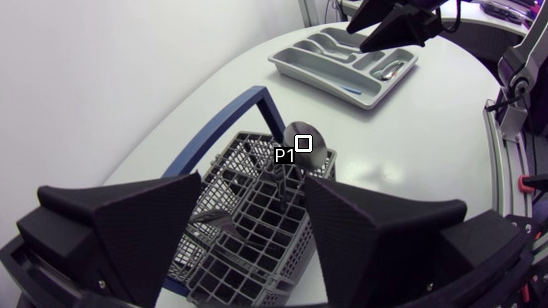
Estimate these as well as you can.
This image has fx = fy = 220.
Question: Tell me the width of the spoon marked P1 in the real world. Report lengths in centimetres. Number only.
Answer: 4.1

